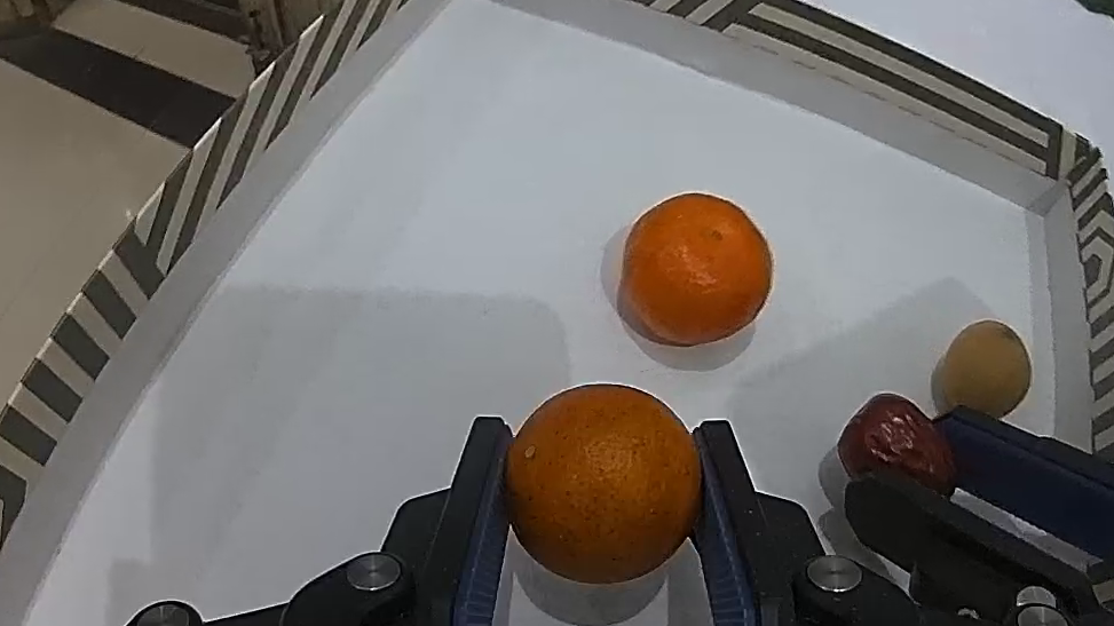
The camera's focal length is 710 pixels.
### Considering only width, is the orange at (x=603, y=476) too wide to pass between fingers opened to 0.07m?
No

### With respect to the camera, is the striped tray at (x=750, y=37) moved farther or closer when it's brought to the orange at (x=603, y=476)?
Closer

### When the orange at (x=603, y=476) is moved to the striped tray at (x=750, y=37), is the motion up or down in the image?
Up

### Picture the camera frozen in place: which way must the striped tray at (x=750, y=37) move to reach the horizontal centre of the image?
Left

